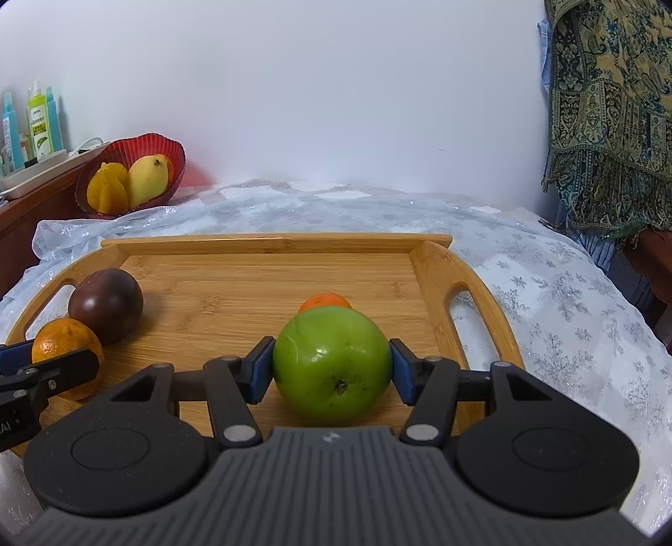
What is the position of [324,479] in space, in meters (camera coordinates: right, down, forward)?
(-0.001, 0.036, 0.044)

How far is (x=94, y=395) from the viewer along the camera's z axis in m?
0.153

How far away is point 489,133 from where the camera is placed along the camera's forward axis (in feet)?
1.702

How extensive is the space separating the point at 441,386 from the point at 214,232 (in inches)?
13.56

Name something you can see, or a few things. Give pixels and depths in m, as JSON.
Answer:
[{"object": "green fruit", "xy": [332, 366], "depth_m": 0.108}, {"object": "wooden tray", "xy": [269, 242], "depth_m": 0.291}]

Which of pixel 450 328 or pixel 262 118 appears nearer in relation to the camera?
pixel 450 328

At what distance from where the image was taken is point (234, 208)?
0.429m

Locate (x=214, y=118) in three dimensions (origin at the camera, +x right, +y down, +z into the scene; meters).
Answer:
(-0.237, -0.299, 0.543)

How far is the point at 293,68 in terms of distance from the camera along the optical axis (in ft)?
1.599

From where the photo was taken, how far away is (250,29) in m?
0.444

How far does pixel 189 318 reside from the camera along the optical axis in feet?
0.724

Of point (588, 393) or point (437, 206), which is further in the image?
point (437, 206)

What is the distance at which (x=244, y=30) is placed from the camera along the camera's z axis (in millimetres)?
444

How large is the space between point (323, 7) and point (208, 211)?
1.374 ft

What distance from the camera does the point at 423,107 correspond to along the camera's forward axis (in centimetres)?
51.0

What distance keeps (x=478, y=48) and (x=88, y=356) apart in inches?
27.05

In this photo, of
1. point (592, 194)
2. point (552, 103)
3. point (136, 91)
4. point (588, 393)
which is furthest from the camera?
point (136, 91)

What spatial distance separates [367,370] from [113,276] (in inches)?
7.67
